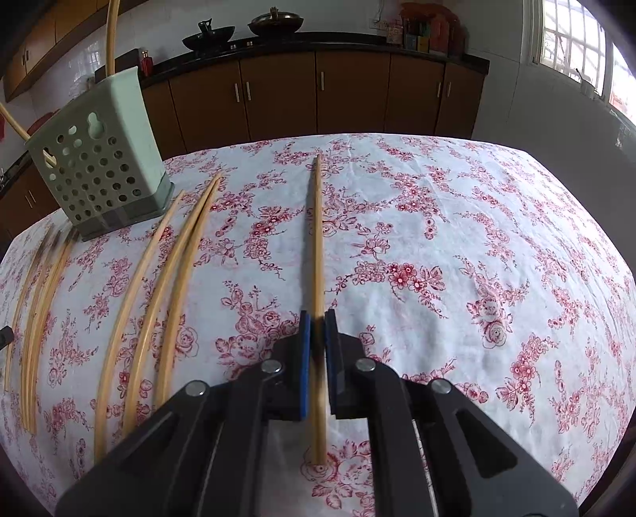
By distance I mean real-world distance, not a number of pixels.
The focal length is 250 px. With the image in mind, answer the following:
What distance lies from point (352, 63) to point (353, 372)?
1372 millimetres

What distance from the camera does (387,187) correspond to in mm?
213

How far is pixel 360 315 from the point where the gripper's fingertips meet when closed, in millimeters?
24

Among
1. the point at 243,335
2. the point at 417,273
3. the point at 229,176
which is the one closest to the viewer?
the point at 243,335

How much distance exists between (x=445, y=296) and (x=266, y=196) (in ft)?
0.531

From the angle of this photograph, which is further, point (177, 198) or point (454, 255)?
point (177, 198)

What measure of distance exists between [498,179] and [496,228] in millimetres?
123

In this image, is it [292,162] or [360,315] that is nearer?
[360,315]

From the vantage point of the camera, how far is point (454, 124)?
1.282 m

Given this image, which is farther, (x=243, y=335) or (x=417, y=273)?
(x=417, y=273)

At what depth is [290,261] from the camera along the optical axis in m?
0.158

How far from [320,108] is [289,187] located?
118.1 cm

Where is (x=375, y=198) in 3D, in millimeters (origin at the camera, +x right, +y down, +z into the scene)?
(51, -53, 202)

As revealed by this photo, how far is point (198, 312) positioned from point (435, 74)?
1.621 m

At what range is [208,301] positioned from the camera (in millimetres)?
138

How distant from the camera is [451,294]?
5.46 inches

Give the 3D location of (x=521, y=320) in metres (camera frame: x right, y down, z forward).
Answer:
(0.141, 0.042, 0.120)

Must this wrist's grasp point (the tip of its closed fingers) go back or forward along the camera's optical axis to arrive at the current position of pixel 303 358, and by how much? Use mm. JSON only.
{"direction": "back", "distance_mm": 43}

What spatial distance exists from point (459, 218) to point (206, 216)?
0.218 m

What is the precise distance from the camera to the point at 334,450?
0.282ft

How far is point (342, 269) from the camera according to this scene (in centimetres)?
15.3

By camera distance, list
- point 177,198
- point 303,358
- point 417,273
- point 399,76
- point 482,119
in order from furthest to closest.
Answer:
point 482,119
point 399,76
point 177,198
point 417,273
point 303,358

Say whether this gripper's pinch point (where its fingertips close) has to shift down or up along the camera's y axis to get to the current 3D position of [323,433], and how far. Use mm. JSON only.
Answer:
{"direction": "down", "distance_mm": 43}

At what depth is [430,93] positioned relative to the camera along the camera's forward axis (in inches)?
43.56

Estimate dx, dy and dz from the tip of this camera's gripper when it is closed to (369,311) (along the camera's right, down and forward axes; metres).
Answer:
(0.028, -0.007, 0.004)

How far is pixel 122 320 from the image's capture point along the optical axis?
12.3cm

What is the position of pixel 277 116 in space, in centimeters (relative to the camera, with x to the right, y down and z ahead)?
(-20.9, -75.6, 112.2)
